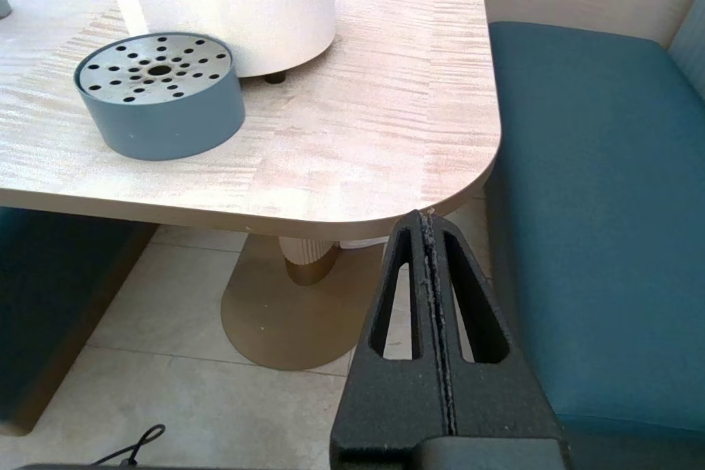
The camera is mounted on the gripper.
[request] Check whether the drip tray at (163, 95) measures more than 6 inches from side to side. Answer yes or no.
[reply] No.
